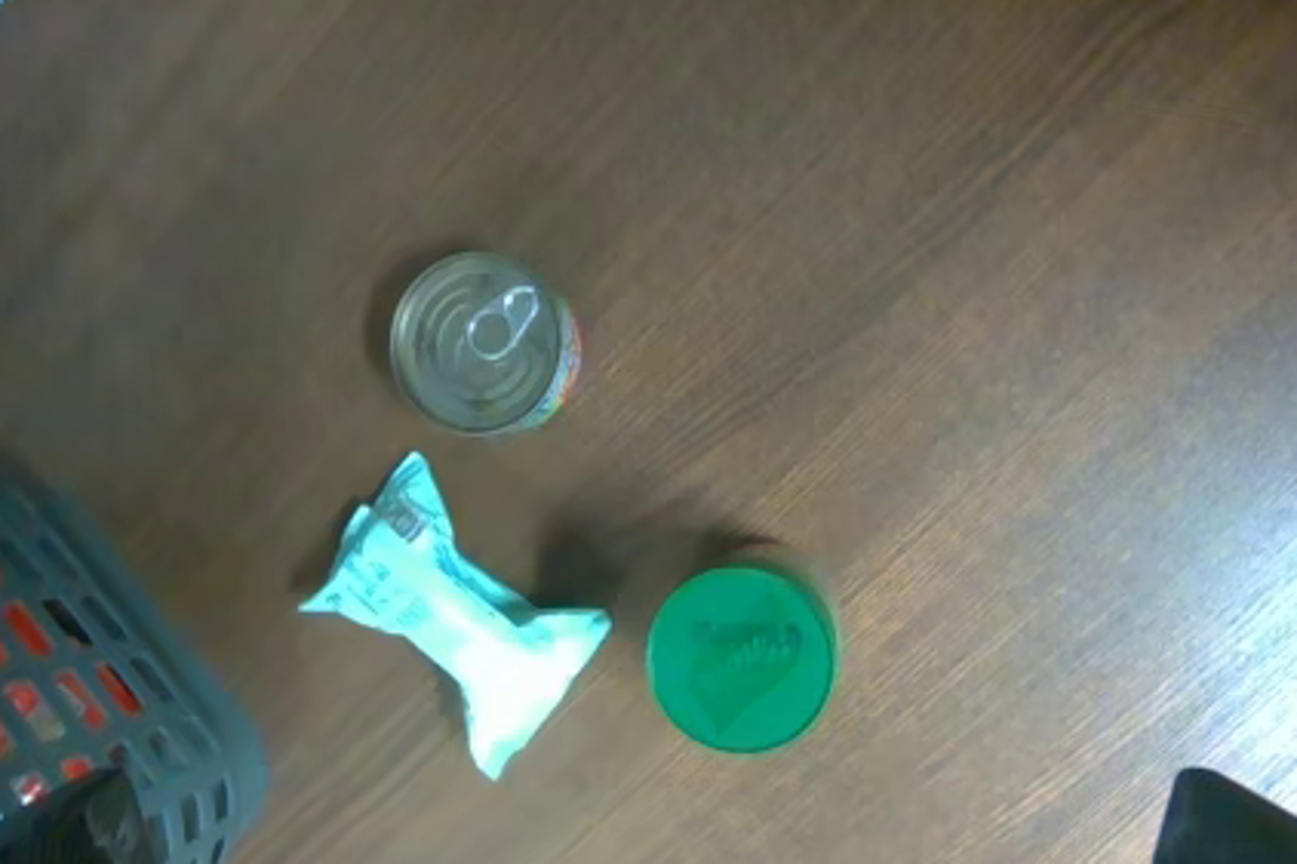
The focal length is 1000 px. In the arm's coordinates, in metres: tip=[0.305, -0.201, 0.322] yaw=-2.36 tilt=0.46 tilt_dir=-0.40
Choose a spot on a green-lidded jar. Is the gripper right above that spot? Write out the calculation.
Green-lidded jar: at (745, 625)
Spot straight below the gripper: (808, 536)
Gap right in the image ≈ -0.018 m
Gap up in the image ≈ -0.025 m
Image right, in the arm's axes = (cos(yaw), sin(yaw)) = (cos(-2.36), sin(-2.36)) = (-0.710, -0.704)
Image up, in the arm's axes = (-sin(yaw), cos(yaw)) = (0.704, -0.710)
Move = gap right × image right + gap up × image up = -0.018 × (-0.710, -0.704) + (-0.025) × (0.704, -0.710) = (-0.005, 0.030) m
New position = tip + move = (0.305, -0.201) + (-0.005, 0.030) = (0.300, -0.171) m
Distance to move = √((-0.005)² + 0.030²) = 0.030 m
Lined up (within 0.02 m)? 0.030 ≥ 0.02, so no
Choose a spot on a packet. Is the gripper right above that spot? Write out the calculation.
Packet: at (410, 591)
Spot straight below the gripper: (808, 536)
Gap right in the image ≈ -0.162 m
Gap up in the image ≈ -0.024 m
Image right, in the arm's axes = (cos(yaw), sin(yaw)) = (cos(-2.36), sin(-2.36)) = (-0.710, -0.704)
Image up, in the arm's axes = (-sin(yaw), cos(yaw)) = (0.704, -0.710)
Move = gap right × image right + gap up × image up = -0.162 × (-0.710, -0.704) + (-0.024) × (0.704, -0.710) = (0.098, 0.131) m
New position = tip + move = (0.305, -0.201) + (0.098, 0.131) = (0.403, -0.070) m
Distance to move = √(0.098² + 0.131²) = 0.164 m
Lined up (within 0.02 m)? 0.164 ≥ 0.02, so no
